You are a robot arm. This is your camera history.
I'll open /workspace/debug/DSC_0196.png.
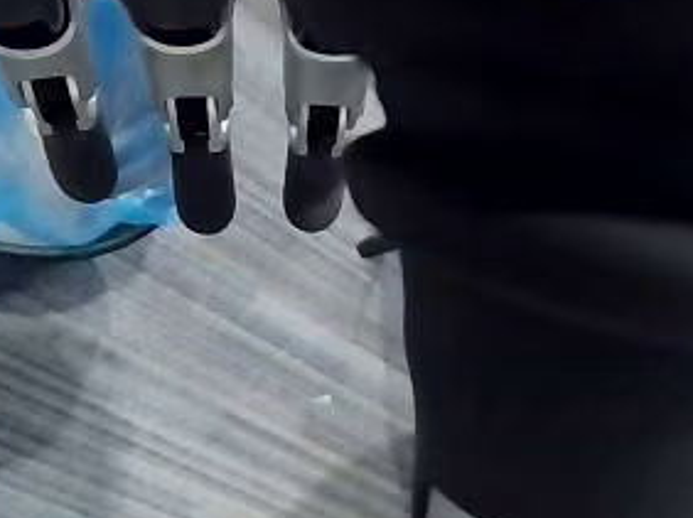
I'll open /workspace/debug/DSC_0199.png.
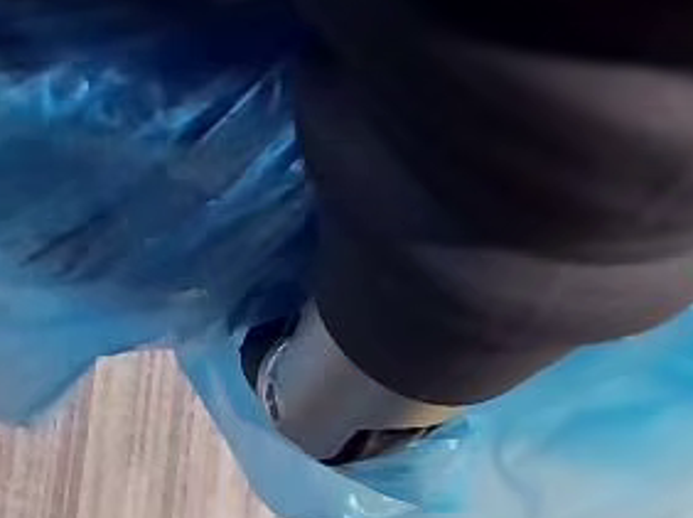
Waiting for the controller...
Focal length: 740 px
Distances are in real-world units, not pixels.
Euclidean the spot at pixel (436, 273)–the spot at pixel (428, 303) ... 0.6 cm
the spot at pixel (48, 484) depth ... 60.7 cm
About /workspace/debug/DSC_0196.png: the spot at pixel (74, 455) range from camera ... 58.8 cm
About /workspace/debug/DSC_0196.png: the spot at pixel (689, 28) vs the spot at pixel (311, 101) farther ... the spot at pixel (311, 101)
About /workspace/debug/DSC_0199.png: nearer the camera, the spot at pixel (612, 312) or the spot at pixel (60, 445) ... the spot at pixel (612, 312)
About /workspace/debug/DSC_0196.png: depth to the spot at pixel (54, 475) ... 57.9 cm
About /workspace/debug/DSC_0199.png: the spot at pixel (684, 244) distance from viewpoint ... 6.6 cm
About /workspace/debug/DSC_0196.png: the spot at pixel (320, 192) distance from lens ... 17.6 cm
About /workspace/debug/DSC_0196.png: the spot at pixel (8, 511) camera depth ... 55.6 cm
